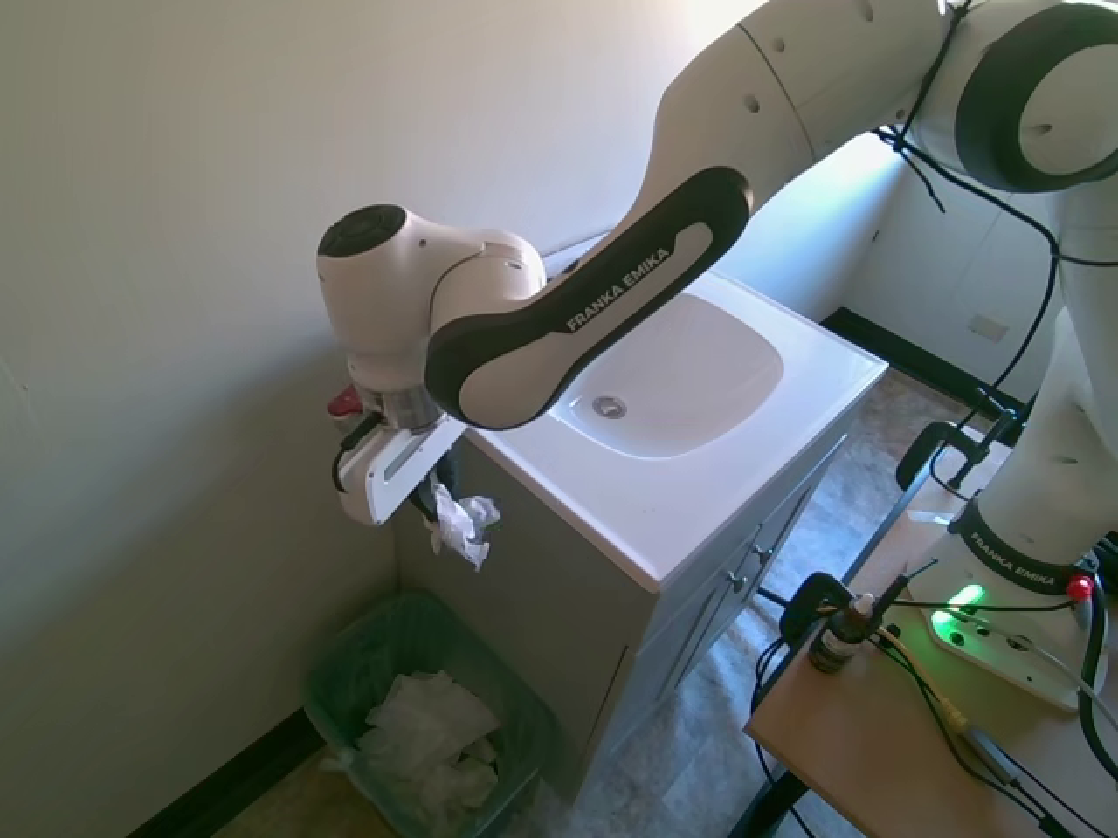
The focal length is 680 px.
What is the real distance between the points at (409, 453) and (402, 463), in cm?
1.2
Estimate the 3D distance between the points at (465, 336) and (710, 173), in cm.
18.9
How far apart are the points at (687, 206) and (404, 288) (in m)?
0.217
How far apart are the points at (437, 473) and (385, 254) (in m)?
0.271
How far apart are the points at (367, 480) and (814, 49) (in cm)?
45.9
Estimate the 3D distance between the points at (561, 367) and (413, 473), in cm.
23.6
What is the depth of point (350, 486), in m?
0.592
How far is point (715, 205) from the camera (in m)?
0.431
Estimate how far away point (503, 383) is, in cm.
46.6
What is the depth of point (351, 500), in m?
0.604
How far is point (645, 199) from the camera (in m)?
0.442
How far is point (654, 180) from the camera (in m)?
0.443
